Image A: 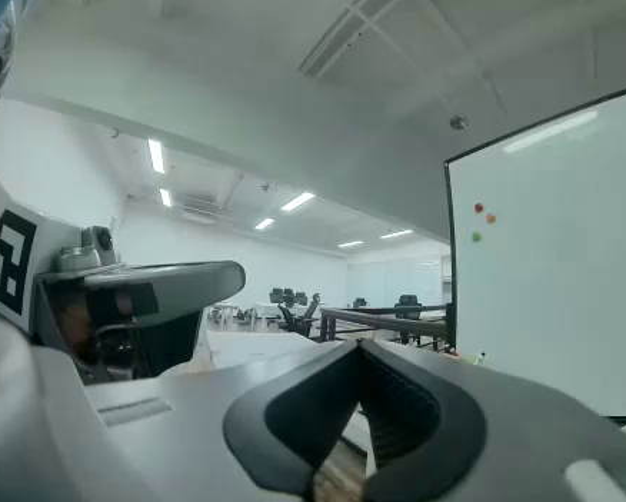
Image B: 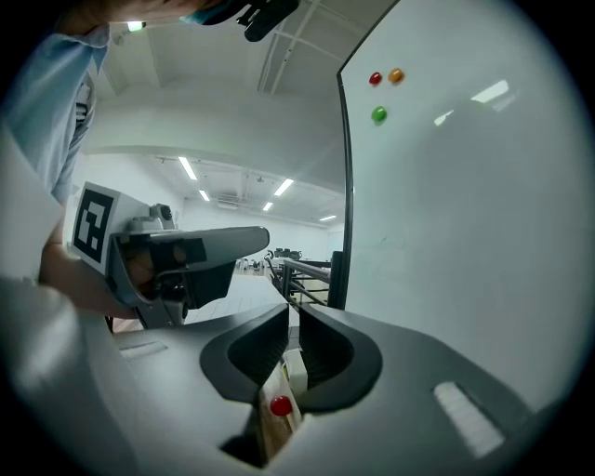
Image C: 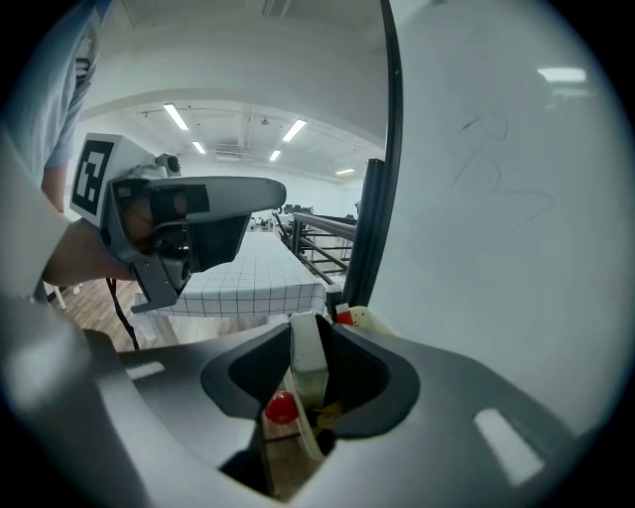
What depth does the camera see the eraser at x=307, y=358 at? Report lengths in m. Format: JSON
{"estimate_m": 0.09}

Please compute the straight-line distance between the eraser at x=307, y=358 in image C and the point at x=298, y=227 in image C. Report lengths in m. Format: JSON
{"estimate_m": 1.48}

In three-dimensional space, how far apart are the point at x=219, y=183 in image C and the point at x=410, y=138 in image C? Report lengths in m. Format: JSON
{"estimate_m": 0.17}

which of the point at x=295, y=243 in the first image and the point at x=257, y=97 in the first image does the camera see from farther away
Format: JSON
{"estimate": "point at x=295, y=243 in the first image"}

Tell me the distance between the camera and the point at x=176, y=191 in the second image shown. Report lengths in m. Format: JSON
{"estimate_m": 4.52}

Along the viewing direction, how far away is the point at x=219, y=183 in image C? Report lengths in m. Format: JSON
{"estimate_m": 0.09}

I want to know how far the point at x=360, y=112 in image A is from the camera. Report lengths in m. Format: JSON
{"estimate_m": 2.35}

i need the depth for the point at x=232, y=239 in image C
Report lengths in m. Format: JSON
{"estimate_m": 0.14}

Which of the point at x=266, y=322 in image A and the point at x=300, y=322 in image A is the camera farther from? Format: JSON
{"estimate": "point at x=266, y=322 in image A"}

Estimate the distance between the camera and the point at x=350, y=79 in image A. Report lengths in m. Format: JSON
{"estimate_m": 2.10}

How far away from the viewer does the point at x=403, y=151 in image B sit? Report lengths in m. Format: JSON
{"estimate_m": 0.14}

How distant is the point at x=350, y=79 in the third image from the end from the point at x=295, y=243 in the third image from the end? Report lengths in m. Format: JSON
{"estimate_m": 4.57}

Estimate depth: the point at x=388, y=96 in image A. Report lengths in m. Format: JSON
{"estimate_m": 2.22}

